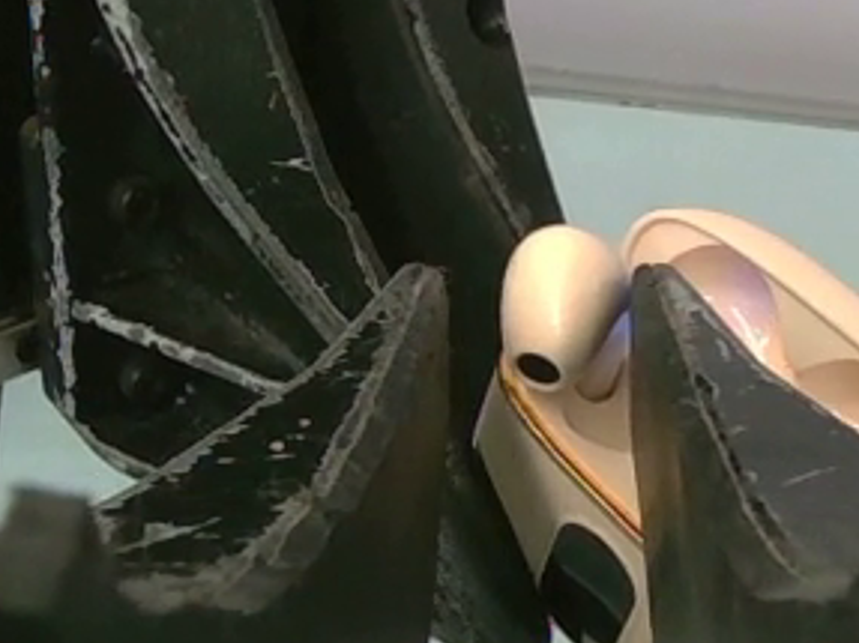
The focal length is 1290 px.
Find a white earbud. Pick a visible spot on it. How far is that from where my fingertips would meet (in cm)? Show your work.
Where the fingertips would meet: pixel (534, 294), depth ≈ 14.9 cm
White earbud: pixel (561, 279), depth ≈ 14.2 cm
Ahead = object depth − fingertip depth = 14.2 − 14.9 = -0.7 cm
Right of the fingertips ≈ 0.3 cm
Down from the fingertips ≈ -0.2 cm
Distance = √(ahead² + right² + down²) = √((-0.7)² + 0.3² + (-0.2)²) = 0.8 cm
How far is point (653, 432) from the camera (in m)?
0.115
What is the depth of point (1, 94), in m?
0.176
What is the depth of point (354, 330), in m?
0.122
